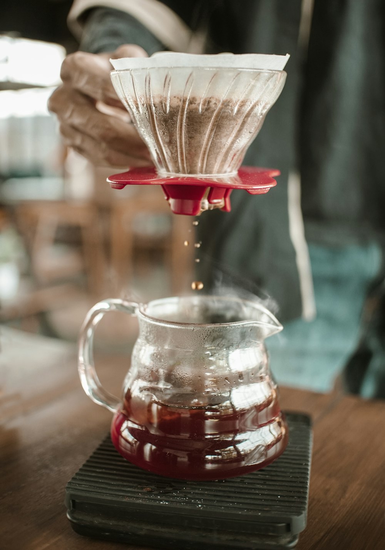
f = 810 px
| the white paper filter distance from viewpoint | 18.4 inches |
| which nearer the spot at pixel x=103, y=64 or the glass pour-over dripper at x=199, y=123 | The glass pour-over dripper at x=199, y=123 |
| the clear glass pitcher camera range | 20.6 inches |
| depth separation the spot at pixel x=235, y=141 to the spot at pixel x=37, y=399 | 8.1 inches |
